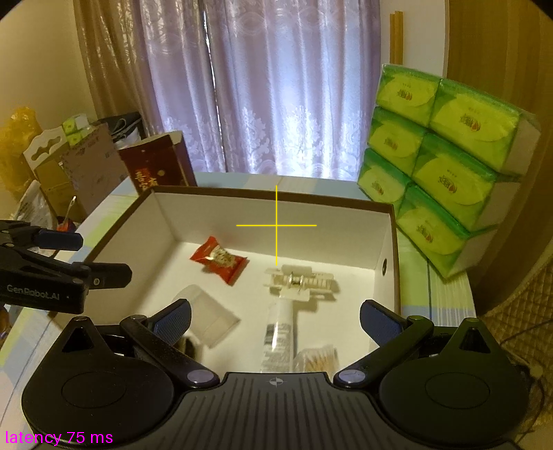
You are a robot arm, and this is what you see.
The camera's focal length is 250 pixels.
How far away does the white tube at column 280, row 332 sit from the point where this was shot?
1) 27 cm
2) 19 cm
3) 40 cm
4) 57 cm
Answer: 1) 27 cm
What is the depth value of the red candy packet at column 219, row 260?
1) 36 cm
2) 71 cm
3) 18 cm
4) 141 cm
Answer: 1) 36 cm
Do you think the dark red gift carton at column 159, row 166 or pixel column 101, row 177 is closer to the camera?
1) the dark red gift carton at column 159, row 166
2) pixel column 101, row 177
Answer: 1) the dark red gift carton at column 159, row 166
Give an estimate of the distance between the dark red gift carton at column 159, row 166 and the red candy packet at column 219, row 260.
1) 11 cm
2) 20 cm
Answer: 2) 20 cm
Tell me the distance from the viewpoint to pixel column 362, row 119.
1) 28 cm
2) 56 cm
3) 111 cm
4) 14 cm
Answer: 3) 111 cm
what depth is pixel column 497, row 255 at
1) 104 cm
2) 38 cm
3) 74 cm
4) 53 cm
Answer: 4) 53 cm
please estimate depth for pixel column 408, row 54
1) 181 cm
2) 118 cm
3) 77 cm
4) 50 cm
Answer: 4) 50 cm
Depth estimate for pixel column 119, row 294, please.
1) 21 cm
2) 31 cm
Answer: 2) 31 cm
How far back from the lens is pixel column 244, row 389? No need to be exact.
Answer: 5 cm
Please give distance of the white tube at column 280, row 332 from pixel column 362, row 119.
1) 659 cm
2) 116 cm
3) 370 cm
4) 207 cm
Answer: 2) 116 cm
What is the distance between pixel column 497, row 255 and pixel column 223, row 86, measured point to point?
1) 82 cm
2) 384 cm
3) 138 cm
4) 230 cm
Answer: 3) 138 cm
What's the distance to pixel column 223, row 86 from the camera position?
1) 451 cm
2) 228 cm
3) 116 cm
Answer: 3) 116 cm
